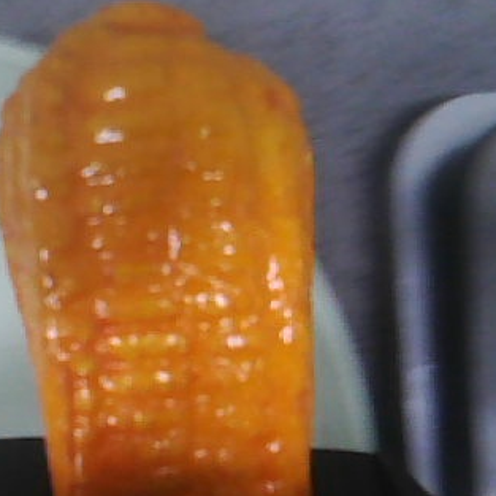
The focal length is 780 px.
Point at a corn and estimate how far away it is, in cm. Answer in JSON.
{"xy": [156, 159], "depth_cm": 9.0}
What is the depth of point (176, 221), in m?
0.09
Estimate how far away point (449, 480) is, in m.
0.18
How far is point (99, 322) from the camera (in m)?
0.09
